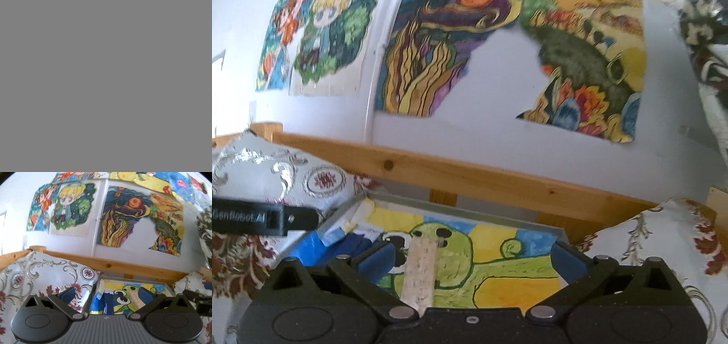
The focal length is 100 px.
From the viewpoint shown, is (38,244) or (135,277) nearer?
(135,277)

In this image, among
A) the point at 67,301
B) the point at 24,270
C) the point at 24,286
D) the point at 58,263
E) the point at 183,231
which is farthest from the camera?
the point at 183,231

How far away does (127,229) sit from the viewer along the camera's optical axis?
1.629 ft

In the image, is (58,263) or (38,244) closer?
(58,263)

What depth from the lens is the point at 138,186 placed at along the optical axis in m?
0.435

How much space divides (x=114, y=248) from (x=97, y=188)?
0.379 metres

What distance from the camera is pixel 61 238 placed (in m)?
0.517

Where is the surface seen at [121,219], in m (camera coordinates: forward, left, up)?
(0.486, -0.076, 0.240)

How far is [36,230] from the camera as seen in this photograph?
512mm

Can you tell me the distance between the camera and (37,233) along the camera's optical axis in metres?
0.515

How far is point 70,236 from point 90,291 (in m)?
0.340

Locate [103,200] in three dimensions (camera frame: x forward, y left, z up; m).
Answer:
(0.465, 0.018, 0.353)

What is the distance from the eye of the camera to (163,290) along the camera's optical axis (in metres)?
0.439

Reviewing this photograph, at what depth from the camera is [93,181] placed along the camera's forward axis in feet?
1.434

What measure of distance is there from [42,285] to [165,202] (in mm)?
752

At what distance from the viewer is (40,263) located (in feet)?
0.999

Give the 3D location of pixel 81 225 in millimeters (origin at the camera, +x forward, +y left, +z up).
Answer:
(499, 141, 212)

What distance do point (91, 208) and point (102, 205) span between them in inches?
2.46

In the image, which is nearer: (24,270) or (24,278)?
(24,278)

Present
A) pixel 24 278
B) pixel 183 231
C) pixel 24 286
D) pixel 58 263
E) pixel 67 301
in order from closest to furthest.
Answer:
pixel 67 301
pixel 24 286
pixel 24 278
pixel 58 263
pixel 183 231

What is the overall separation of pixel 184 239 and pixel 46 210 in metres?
0.930

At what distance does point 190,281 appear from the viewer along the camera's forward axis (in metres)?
0.351

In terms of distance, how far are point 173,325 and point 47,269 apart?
36.4cm
